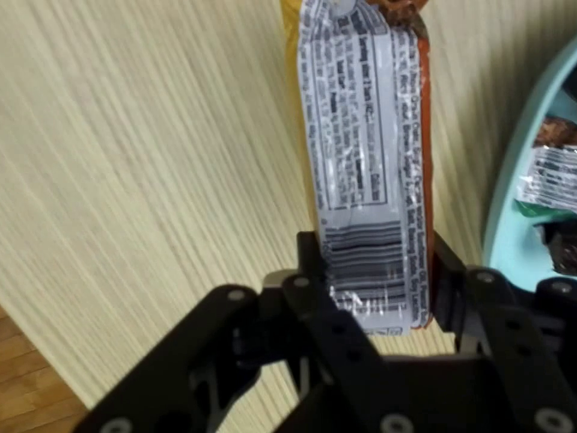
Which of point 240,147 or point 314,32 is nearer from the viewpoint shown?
point 314,32

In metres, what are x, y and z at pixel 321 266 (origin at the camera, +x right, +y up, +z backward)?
(0.011, -0.016, -0.144)

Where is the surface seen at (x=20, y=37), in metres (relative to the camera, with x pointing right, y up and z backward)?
(-0.114, 0.076, -0.186)

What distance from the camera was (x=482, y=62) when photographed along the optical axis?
206mm

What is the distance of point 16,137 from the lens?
20.3 cm

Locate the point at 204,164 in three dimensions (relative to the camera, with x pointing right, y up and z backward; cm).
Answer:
(-4.2, 2.6, -21.6)

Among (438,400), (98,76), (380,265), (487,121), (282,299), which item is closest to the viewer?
(438,400)

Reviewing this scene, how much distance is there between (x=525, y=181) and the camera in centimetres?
22.2

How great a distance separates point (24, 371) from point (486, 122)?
1.322m

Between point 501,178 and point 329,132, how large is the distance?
12.6cm

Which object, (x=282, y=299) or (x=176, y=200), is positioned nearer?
(x=282, y=299)

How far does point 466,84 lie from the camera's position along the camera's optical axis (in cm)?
21.0

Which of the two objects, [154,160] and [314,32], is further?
[154,160]

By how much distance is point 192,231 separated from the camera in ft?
0.756

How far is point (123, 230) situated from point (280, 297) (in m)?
0.132

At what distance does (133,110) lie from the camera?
0.663ft

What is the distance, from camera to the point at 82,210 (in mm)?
221

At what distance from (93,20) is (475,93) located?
177mm

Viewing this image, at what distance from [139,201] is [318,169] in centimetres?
12.0

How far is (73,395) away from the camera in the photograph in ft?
3.990

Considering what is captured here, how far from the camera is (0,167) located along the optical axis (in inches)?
8.19

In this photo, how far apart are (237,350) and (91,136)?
0.141 metres

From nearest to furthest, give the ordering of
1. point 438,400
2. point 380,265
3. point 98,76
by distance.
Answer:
point 438,400 < point 380,265 < point 98,76
